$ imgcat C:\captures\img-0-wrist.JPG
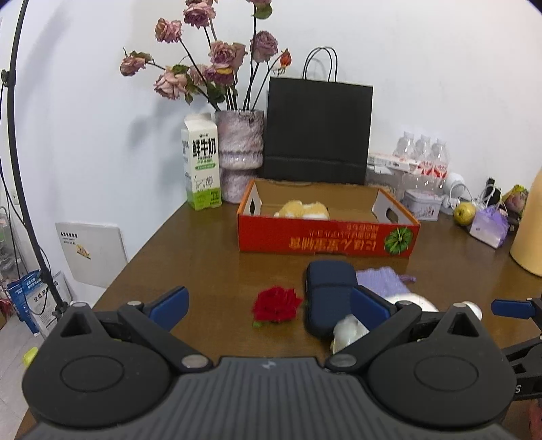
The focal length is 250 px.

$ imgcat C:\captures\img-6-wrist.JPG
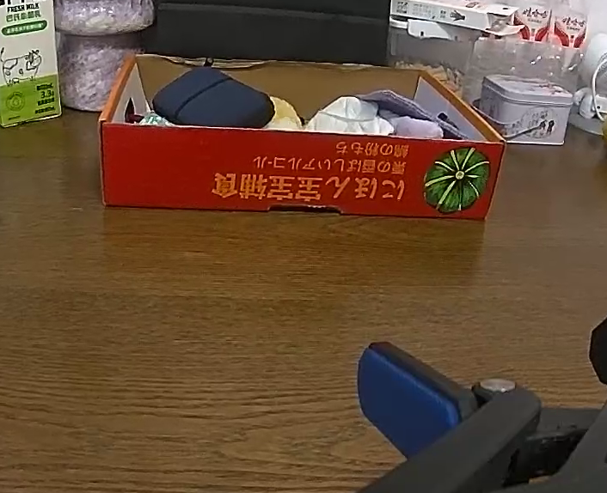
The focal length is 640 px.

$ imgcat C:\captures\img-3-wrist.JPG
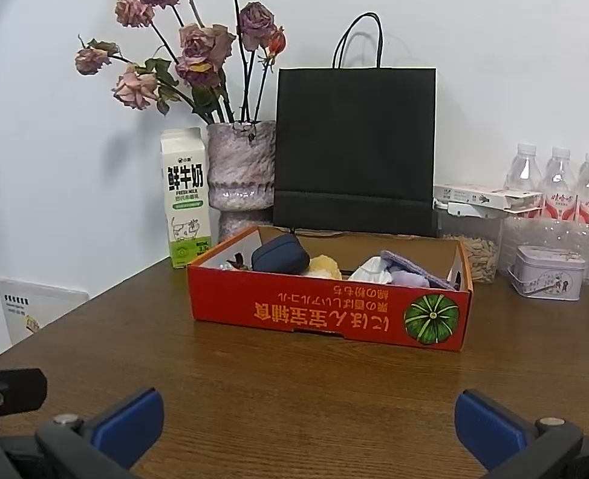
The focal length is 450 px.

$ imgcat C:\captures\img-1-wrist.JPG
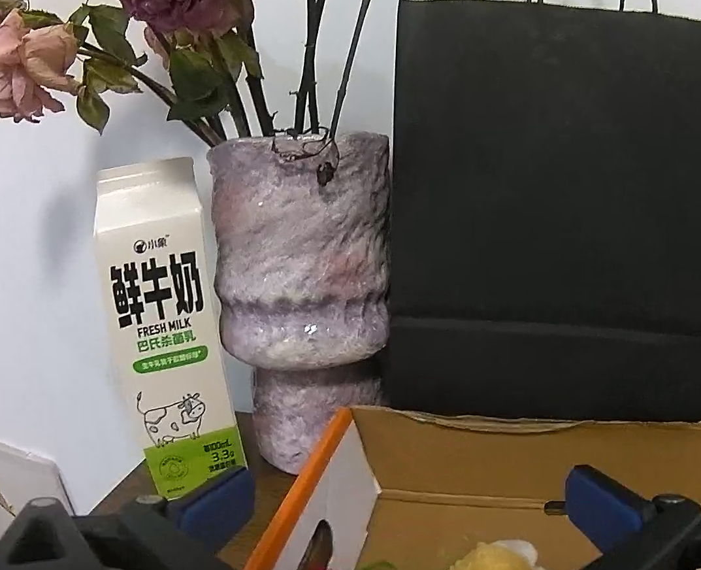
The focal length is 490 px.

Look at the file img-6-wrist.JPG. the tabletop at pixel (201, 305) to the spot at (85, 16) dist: 39.7cm.
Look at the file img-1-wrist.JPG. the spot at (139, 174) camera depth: 30.9cm.
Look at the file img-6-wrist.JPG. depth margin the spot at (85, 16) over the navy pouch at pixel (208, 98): 8.6cm.
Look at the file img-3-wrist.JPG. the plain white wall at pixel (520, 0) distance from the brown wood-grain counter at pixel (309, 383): 71.1cm.
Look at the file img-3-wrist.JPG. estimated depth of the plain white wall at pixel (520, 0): 63.4cm.
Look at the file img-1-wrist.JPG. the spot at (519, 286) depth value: 27.6cm.
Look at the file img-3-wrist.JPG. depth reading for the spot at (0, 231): 115.6cm.
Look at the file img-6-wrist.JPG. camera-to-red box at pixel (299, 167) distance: 50.1cm.
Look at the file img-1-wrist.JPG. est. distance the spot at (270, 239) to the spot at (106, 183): 12.7cm.
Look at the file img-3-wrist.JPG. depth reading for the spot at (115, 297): 63.5cm.
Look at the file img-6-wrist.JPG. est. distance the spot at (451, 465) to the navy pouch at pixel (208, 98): 49.5cm.
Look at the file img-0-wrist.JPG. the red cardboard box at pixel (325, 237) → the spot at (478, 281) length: 32.6cm.
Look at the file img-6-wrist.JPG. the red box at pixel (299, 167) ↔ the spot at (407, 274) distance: 11.9cm.
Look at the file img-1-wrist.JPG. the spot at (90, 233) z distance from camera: 50.5cm.
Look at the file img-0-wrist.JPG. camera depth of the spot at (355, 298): 12.8cm.
